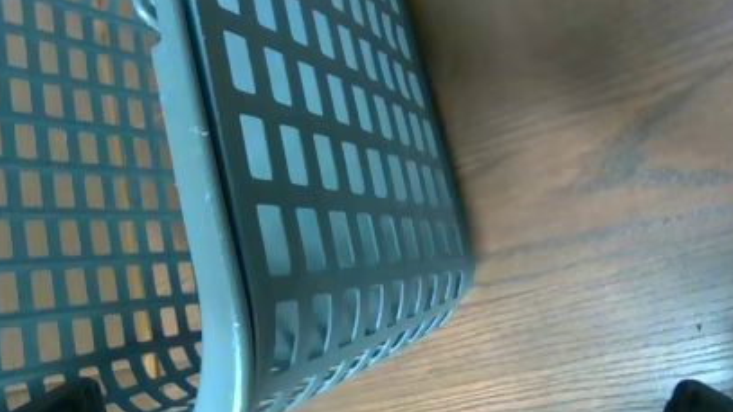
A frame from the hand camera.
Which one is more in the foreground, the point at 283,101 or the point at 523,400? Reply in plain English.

The closer one is the point at 283,101.

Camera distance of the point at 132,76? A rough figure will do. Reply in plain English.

About 0.51 m from the camera.

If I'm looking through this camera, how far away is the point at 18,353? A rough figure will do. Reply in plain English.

I'd estimate 0.37 m.

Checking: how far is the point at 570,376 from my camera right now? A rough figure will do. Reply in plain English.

Somewhere near 0.38 m.

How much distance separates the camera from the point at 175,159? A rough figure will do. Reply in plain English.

The point at 175,159 sits about 0.18 m away.

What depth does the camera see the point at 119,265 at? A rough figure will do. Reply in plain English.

Roughly 0.44 m from the viewpoint.

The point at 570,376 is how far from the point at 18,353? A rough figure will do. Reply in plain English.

~0.35 m

